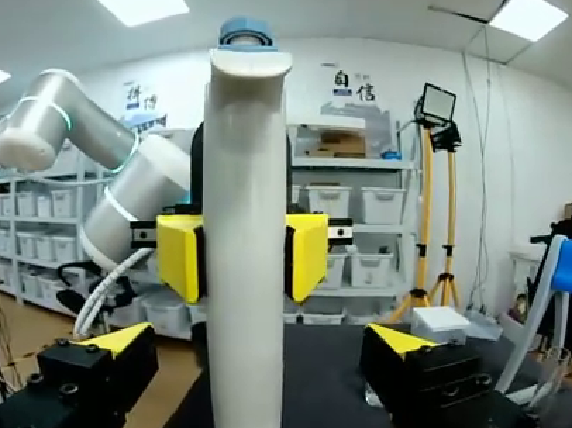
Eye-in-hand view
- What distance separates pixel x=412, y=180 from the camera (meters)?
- 2.026 m
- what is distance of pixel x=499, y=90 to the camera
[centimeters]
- 224.8 cm
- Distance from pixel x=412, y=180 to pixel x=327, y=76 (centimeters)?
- 114.6 cm
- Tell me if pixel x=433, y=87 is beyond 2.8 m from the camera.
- no
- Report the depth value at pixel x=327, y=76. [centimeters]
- 237.6 cm
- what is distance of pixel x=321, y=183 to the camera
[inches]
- 84.4 in
